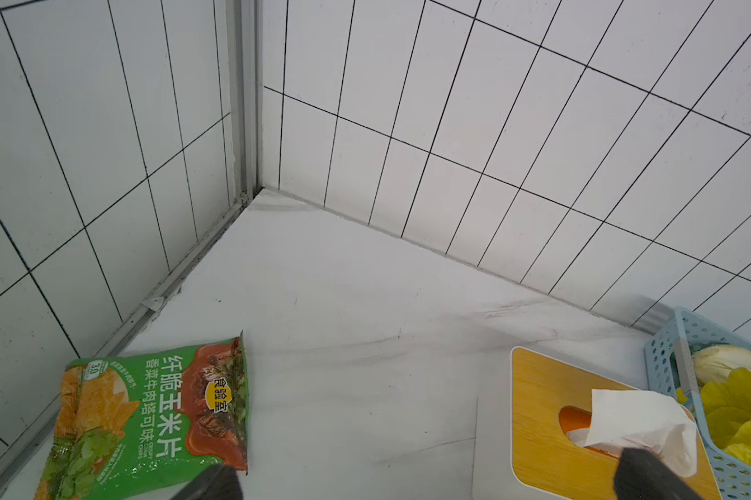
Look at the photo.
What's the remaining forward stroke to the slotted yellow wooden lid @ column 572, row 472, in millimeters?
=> 149 mm
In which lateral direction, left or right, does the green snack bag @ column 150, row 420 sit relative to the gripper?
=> left
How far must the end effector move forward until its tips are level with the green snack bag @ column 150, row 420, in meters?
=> 0.158 m
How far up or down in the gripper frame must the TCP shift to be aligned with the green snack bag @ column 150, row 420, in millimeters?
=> 158 mm down
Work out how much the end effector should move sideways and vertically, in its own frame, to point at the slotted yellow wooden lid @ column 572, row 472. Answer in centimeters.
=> 14.1 cm to the right, then 20.6 cm down
